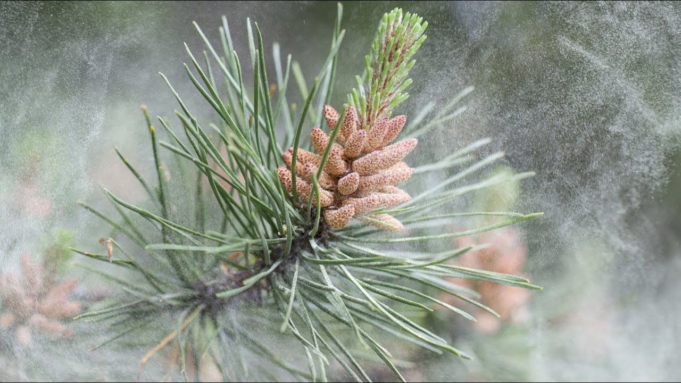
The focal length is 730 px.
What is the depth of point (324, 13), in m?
0.237
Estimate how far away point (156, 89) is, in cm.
20.4
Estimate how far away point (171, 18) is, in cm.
21.3
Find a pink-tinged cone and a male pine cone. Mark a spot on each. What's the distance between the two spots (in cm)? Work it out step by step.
Pink-tinged cone: at (384, 157), depth ~ 17.9 cm
Male pine cone: at (353, 170), depth ~ 18.2 cm
Gap across the image ~ 0.8 cm
Depth gap = 18.2 - 17.9 = 0.3 cm
Distance = sqrt(gap across the image**2 + depth gap**2) = sqrt(0.8**2 + 0.3**2) = 0.9 cm
